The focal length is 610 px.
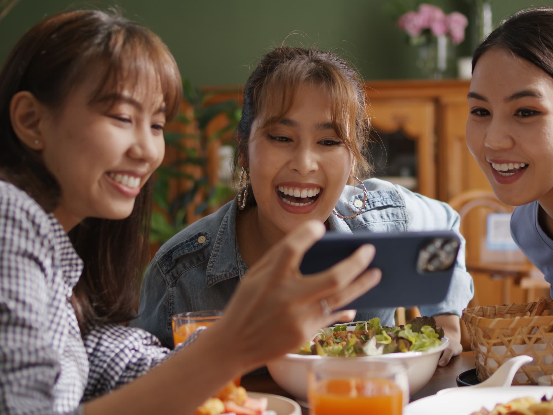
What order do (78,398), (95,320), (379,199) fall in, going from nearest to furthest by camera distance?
(78,398), (95,320), (379,199)

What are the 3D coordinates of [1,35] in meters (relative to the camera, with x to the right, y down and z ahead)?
(-1.94, -1.22, 4.46)

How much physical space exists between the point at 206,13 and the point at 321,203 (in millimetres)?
3317

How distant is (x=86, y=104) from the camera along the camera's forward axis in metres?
0.90

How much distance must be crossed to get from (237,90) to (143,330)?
2.85 meters

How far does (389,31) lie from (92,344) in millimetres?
3832

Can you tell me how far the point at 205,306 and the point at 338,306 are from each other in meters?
0.84

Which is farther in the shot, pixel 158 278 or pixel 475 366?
pixel 158 278

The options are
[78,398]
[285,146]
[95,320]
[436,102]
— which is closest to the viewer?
[78,398]

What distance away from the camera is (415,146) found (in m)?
3.87

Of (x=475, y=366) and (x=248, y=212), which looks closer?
(x=475, y=366)

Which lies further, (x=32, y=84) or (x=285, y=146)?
(x=285, y=146)

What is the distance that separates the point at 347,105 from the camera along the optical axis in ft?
4.84

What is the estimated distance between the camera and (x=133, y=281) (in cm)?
119

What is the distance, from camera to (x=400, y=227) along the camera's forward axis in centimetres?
171

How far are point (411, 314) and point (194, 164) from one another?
6.98 ft

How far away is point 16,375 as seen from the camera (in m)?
0.70

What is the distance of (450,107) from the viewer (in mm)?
3754

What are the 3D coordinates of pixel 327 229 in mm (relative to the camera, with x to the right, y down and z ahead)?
(141, 59, 1690)

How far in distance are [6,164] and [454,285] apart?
1100 mm

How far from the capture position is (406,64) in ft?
14.4

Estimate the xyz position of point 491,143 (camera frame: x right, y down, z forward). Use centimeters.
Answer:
(47, -14, 131)

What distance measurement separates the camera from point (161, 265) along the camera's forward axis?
1.52 metres
